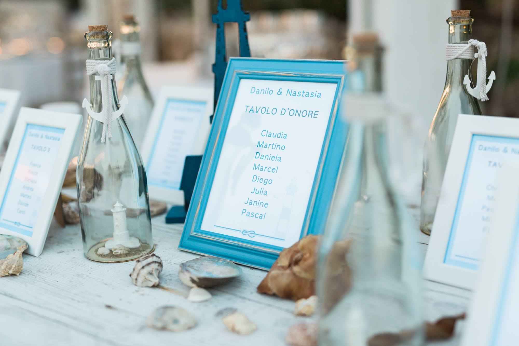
Estimate the camera's range to the tan shell at (293, 271). Give it in cm.
Answer: About 90.1cm
Find the depth of point (113, 209). Give it in cm.
Answer: About 104.9cm
What's the depth of the white rope wrapped around bottle at (105, 90) in this frame in cm?
Answer: About 100.3cm
Estimate the distance between the camera and the seashell at (207, 271). Give it in cm.
Answer: About 94.2cm
Find the depth of the clear glass bottle with cork at (109, 167). Give it in cm.
Answer: About 103.7cm
the depth at point (306, 287) in cm?
Answer: About 89.9cm
Estimate the distance between the camera and point (238, 201). Give it in cm.
Answer: About 104.3cm
Say the depth of point (332, 270). Give it in cm.
Answer: About 78.4cm
